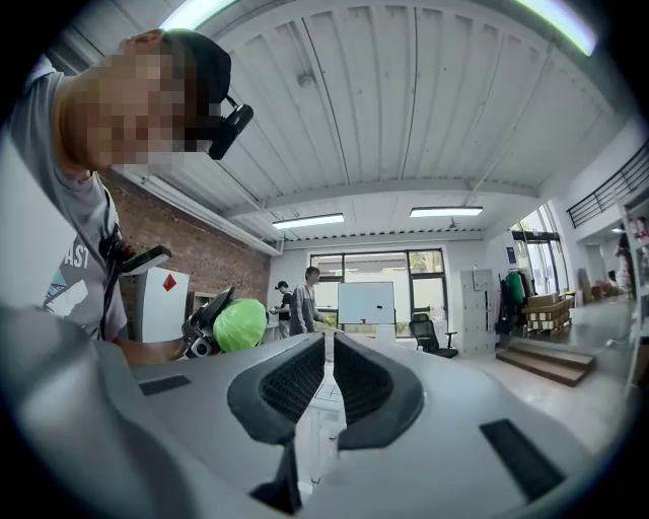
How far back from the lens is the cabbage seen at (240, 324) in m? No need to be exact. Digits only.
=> 0.2
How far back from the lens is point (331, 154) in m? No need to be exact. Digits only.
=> 1.5
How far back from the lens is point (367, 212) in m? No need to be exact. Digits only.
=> 2.7
